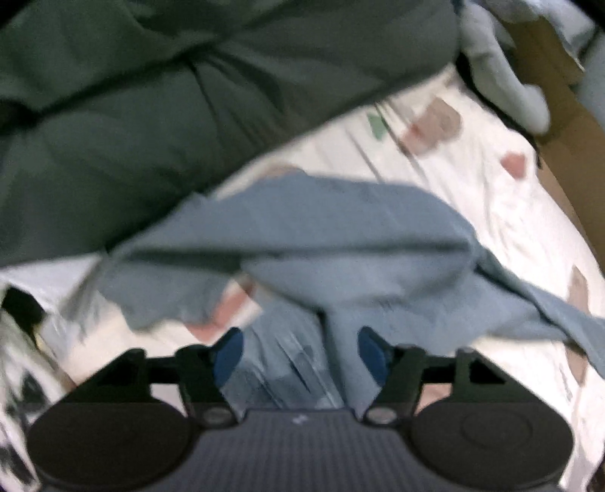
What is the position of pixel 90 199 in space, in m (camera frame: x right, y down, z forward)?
(-0.213, -0.076, 0.223)

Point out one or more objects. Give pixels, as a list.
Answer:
- crumpled jeans (321,235)

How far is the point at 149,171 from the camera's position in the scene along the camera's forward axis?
0.842 ft

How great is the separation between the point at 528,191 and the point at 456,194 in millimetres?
187

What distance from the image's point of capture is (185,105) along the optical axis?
228 mm

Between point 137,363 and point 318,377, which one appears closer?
point 137,363

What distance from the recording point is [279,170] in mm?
357

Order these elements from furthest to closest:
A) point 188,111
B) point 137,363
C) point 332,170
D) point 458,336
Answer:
point 332,170, point 458,336, point 188,111, point 137,363

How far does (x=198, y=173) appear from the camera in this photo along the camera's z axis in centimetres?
31.3

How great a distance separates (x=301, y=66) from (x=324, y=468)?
346mm

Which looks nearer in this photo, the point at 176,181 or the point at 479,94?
the point at 176,181

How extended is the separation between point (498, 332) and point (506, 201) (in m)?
0.22

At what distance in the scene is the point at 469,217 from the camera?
1.190ft

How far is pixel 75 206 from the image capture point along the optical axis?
0.694ft

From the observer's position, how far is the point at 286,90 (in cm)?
27.7

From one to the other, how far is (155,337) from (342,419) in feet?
0.94

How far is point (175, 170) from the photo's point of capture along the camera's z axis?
0.927 feet

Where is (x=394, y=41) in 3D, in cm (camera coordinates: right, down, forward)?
(12.5, -31.2, 26.8)
